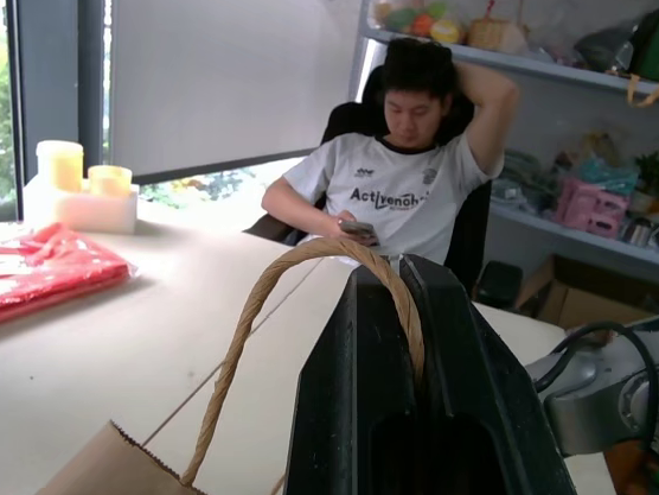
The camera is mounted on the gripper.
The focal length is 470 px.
Compare the point at x=298, y=300 with the point at x=456, y=166: which one is closer to the camera?
(1) the point at x=456, y=166
(2) the point at x=298, y=300
(2) the point at x=298, y=300
Give the depth of the point at x=38, y=285 relative to the camera.
(1) 276 millimetres
(2) 885 millimetres
(3) 494 millimetres
(3) 494 millimetres
Depth to the point at x=433, y=163, please.
(1) 2442 millimetres
(2) 1163 millimetres
(2) 1163 millimetres
I'd like the distance from the camera to the point at x=430, y=112.
(1) 700 millimetres
(2) 1080 millimetres
(2) 1080 millimetres
Tell me the distance from the viewpoint to the point at x=273, y=228.
(1) 753 millimetres
(2) 1125 millimetres
(2) 1125 millimetres
How far off is the point at x=388, y=190 from whoever took this picture?
(1) 606 millimetres
(2) 1138 millimetres
(3) 323 millimetres
(2) 1138 millimetres
